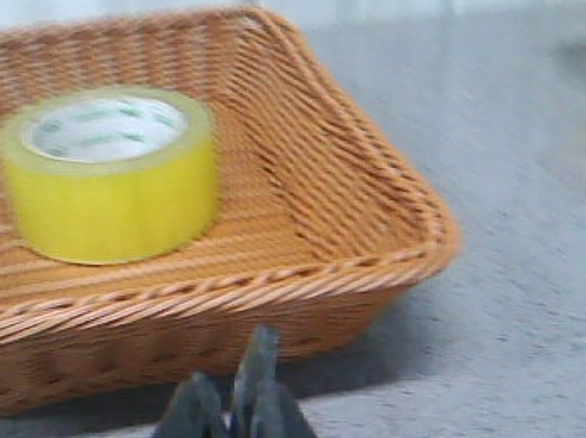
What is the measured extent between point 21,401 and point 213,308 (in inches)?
3.85

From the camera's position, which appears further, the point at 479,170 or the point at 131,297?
the point at 479,170

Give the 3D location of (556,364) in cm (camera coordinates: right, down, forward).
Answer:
(11.2, 6.2, 36.3)

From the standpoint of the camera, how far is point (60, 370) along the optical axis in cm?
31.4

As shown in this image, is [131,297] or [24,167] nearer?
[131,297]

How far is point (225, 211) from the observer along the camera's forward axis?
0.458 m

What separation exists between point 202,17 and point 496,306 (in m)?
0.299

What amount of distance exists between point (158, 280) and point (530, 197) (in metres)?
0.228

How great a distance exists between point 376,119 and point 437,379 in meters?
0.284

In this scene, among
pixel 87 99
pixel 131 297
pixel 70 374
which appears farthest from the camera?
pixel 87 99

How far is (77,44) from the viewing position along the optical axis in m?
0.566

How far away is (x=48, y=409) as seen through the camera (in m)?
0.335

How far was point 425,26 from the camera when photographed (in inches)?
31.07

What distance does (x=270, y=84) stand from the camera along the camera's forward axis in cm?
53.5

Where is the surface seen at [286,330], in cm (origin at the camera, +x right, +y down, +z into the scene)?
(-0.3, 4.4, 33.0)

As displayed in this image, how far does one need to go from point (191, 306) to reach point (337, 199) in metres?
0.145

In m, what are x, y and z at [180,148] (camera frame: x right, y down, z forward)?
(-0.055, -0.034, 0.405)

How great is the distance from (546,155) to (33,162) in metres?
0.322

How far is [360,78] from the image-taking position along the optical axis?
0.673m

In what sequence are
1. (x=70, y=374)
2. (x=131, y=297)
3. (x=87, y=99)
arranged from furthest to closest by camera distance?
1. (x=87, y=99)
2. (x=70, y=374)
3. (x=131, y=297)

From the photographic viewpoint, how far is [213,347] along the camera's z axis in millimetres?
328

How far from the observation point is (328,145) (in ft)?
1.442

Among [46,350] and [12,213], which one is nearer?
[46,350]
